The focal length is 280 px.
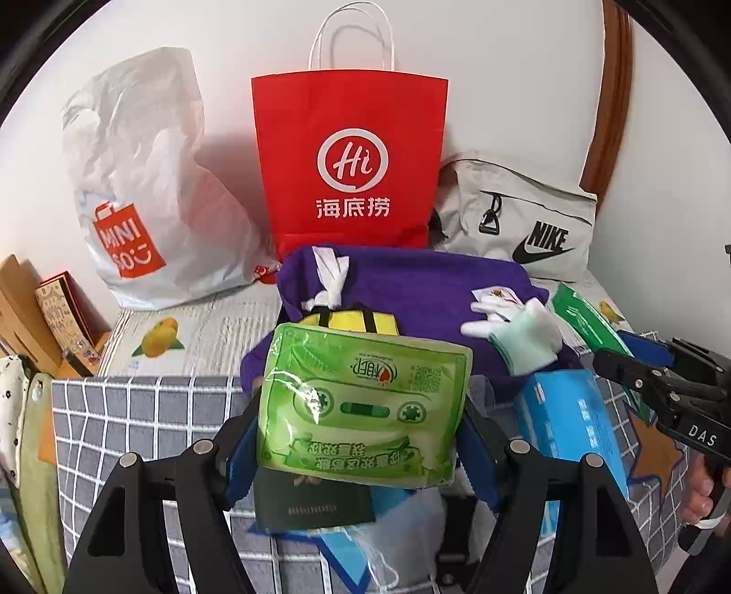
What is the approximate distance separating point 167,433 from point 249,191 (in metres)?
0.37

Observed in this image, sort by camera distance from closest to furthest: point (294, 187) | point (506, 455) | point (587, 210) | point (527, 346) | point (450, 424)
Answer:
point (506, 455) < point (450, 424) < point (527, 346) < point (294, 187) < point (587, 210)

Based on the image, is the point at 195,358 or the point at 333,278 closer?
the point at 195,358

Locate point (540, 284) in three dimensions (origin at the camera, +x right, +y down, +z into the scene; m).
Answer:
(0.305, -0.055, 0.404)

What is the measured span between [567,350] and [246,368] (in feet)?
1.12

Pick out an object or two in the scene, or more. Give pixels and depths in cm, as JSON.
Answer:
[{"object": "light-green tissue pack", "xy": [363, 407], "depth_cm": 9.0}]

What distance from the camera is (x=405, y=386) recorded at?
92 millimetres

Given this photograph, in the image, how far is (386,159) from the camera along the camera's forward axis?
301mm

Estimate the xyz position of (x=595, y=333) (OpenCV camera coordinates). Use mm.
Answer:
(157, 11, 139)

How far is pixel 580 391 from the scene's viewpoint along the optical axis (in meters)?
0.20

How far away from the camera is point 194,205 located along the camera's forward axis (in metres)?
0.24

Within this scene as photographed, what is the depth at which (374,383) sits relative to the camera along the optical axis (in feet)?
0.30

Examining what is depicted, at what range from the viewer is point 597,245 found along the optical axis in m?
0.52

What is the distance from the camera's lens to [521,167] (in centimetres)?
33.8

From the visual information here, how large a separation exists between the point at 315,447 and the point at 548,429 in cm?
21.8

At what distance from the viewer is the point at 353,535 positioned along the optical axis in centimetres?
15.1

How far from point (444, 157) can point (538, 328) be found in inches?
13.04

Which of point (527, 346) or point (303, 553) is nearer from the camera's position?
point (303, 553)
